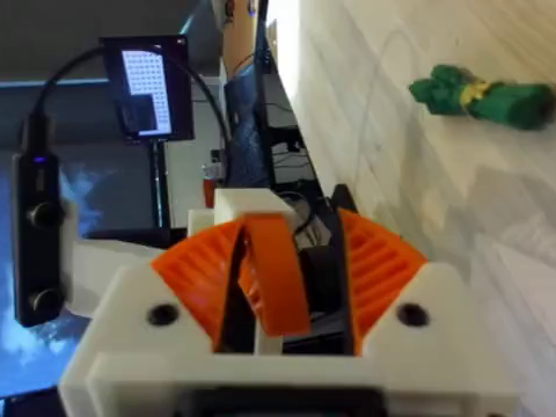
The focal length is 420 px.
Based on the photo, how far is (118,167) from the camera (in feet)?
9.359

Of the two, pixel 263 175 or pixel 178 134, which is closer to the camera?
pixel 263 175

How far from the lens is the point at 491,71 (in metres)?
0.258

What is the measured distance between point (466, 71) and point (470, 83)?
2.5 cm

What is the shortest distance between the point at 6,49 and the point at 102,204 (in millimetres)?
1064

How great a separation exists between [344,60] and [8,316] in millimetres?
2300

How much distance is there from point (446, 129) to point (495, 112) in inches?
3.14

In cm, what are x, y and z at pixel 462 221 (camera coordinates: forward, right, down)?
(30.1, 13.1, 0.9)

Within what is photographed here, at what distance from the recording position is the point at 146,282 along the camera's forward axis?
0.500 ft

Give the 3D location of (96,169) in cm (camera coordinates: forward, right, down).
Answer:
(281.3, -120.7, -25.9)

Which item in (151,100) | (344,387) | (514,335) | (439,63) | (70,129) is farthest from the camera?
(70,129)

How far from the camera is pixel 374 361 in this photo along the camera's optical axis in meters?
0.115

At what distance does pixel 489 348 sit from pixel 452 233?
20.6 centimetres

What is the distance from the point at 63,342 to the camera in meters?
2.137

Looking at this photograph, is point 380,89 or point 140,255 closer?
point 140,255

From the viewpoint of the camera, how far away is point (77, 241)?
308 millimetres

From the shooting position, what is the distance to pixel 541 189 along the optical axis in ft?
0.765

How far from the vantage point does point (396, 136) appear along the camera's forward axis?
37.5 cm

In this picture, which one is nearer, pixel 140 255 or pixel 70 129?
pixel 140 255

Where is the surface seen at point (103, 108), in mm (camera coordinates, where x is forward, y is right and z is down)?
(2970, -1228, -708)

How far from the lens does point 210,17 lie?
7.442 feet

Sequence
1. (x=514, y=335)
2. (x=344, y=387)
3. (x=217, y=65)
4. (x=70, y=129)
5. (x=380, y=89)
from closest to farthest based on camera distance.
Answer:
(x=344, y=387) → (x=514, y=335) → (x=380, y=89) → (x=217, y=65) → (x=70, y=129)

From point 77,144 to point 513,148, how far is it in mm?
3015
